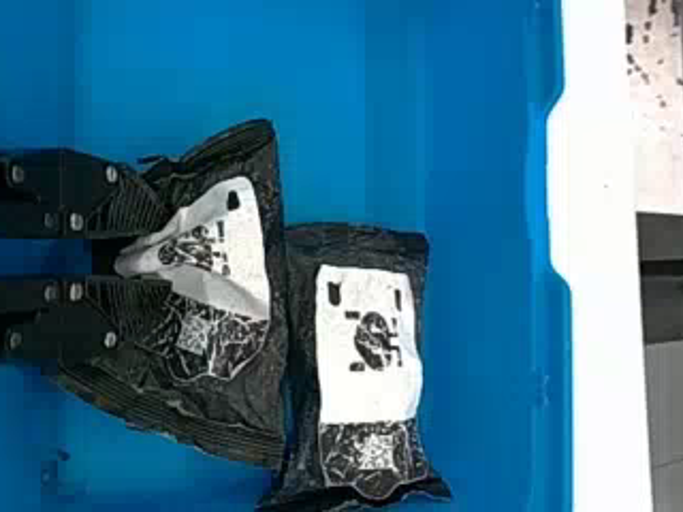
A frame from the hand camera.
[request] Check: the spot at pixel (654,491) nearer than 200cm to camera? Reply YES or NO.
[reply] YES
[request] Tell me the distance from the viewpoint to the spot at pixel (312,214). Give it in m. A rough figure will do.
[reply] around 0.24m
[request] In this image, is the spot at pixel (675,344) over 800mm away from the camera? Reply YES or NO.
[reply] YES
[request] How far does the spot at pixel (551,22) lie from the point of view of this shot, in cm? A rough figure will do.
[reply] around 22cm
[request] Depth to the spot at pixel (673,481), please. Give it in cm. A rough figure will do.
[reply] around 159cm
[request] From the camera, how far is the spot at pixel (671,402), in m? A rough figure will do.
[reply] around 1.61m
